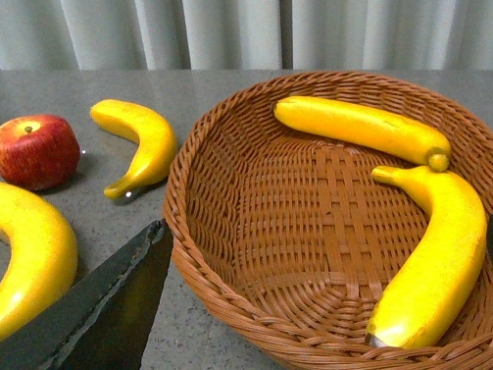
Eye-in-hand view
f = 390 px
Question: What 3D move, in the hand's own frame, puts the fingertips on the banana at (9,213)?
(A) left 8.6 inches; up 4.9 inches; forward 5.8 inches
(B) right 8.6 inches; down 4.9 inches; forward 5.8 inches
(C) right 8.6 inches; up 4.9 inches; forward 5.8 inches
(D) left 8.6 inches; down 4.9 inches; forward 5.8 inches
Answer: D

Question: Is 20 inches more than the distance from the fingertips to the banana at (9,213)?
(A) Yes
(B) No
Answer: A

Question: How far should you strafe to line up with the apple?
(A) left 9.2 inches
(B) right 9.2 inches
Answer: A

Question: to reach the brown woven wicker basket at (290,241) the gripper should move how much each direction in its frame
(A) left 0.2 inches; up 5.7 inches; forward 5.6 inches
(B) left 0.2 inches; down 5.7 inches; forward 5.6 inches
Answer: B

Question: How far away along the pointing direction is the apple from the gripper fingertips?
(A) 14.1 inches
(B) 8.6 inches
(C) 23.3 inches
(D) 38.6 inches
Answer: B

